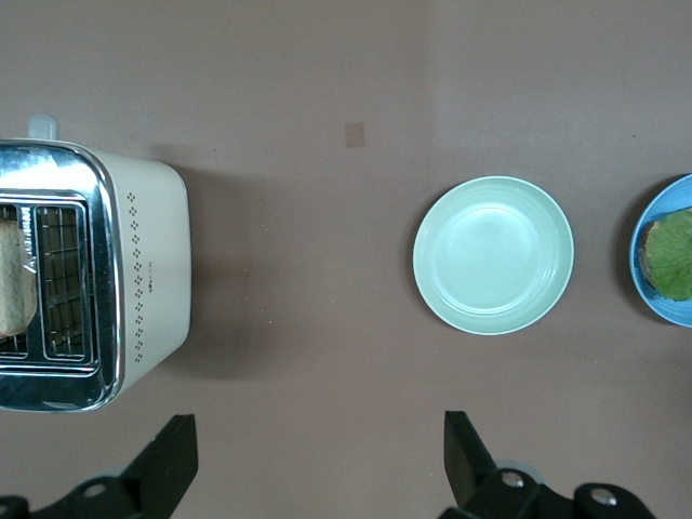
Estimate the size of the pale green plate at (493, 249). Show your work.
Real size ≈ 19.9 cm
Opposite edges: (413, 255), (573, 255)
Size in pixels = 573 - 413 = 160 px
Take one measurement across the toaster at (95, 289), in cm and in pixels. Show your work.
Real size ≈ 23.4 cm
Opposite edges: (95, 151), (95, 408)
Size in pixels = 408 - 151 = 257 px
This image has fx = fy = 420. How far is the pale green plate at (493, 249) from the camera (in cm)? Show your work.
Distance = focal length * real size / size in pixels = 420 * 19.9 / 160 = 52.2 cm
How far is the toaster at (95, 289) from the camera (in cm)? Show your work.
Distance = focal length * real size / size in pixels = 420 * 23.4 / 257 = 38.2 cm
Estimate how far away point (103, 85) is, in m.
0.52
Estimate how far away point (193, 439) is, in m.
0.15
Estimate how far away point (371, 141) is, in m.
0.52
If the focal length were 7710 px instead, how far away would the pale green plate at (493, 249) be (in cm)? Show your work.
Distance = focal length * real size / size in pixels = 7710 * 19.9 / 160 = 958.9 cm
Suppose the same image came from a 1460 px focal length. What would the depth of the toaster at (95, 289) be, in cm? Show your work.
Distance = focal length * real size / size in pixels = 1460 * 23.4 / 257 = 132.9 cm
